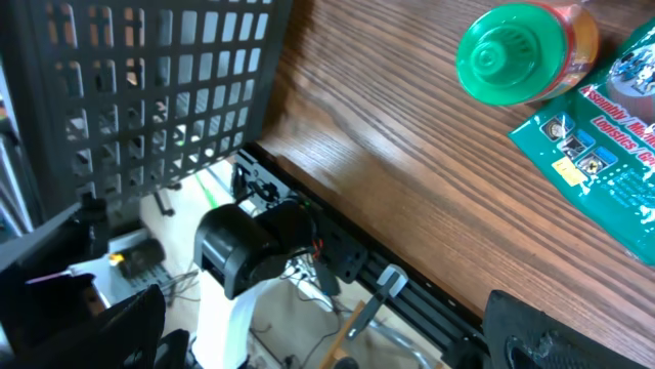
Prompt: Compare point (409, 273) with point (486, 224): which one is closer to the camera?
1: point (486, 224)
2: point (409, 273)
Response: 1

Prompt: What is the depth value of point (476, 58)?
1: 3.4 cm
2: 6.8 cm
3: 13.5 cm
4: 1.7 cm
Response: 3

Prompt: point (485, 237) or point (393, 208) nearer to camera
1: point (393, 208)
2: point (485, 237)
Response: 2

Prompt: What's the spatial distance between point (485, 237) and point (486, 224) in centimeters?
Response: 1.3 cm.

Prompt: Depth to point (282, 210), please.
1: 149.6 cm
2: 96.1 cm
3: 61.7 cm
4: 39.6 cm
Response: 4

